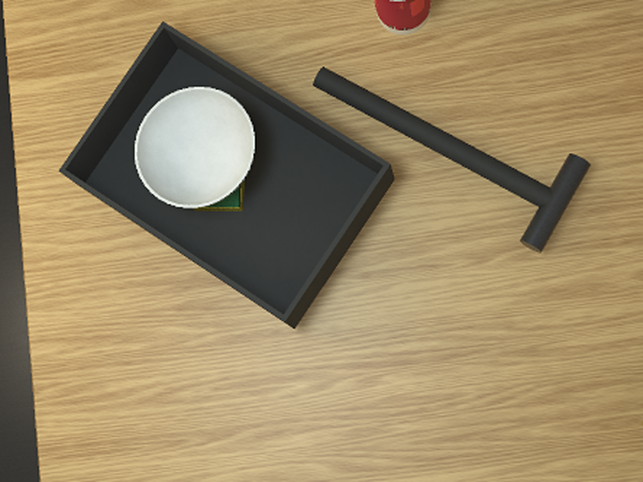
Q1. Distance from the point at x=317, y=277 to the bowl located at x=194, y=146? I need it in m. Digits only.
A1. 0.21

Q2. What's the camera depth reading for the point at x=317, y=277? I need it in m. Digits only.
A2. 1.39

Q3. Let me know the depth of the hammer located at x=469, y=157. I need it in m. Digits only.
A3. 1.43

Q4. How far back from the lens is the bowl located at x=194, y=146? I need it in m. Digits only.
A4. 1.46

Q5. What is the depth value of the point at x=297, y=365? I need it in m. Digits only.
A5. 1.44

